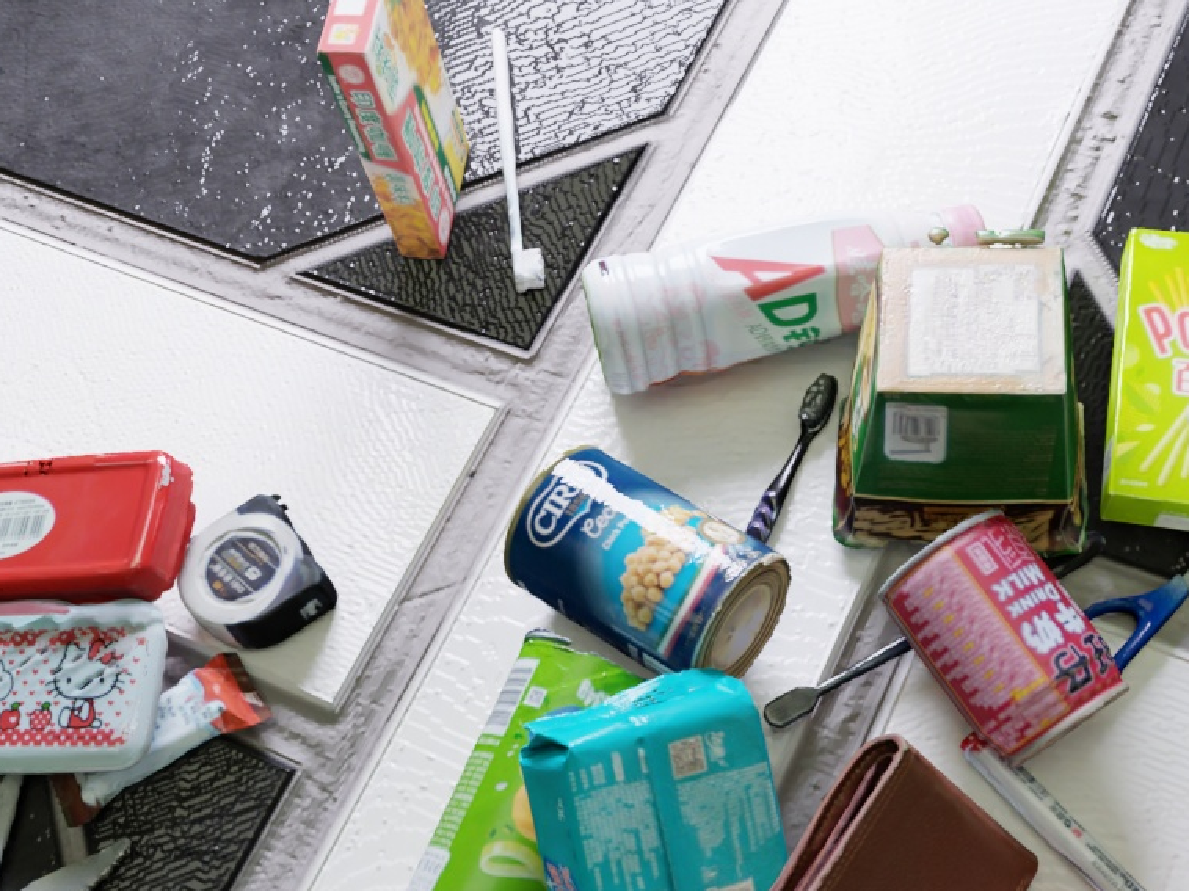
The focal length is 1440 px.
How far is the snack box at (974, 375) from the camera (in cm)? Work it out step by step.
Edge pixels: (1036, 233), (1036, 552)
Real span across the line of sight ≈ 14.3 cm
Apparent span = 552 - 233 = 319 px
Distance from the camera = focal length × real span / apparent span = 1440 × 14.3 / 319 = 64.6 cm
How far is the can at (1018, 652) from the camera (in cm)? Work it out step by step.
Edge pixels: (933, 540), (1070, 729)
Real span across the line of sight ≈ 9.9 cm
Apparent span = √((1070 - 933)² + (729 - 540)²) = 233 px
Distance from the camera = focal length × real span / apparent span = 1440 × 9.9 / 233 = 61.2 cm
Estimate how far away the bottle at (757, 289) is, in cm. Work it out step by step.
Edge pixels: (592, 333), (984, 227)
Real span across the line of sight ≈ 20.0 cm
Apparent span = √((984 - 592)² + (333 - 227)²) = 406 px
Distance from the camera = focal length × real span / apparent span = 1440 × 20.0 / 406 = 70.9 cm
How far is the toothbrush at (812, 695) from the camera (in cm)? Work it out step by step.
Edge pixels: (766, 721), (1103, 536)
Real span across the line of sight ≈ 17.6 cm
Apparent span = √((1103 - 766)² + (721 - 536)²) = 384 px
Distance from the camera = focal length × real span / apparent span = 1440 × 17.6 / 384 = 66.0 cm
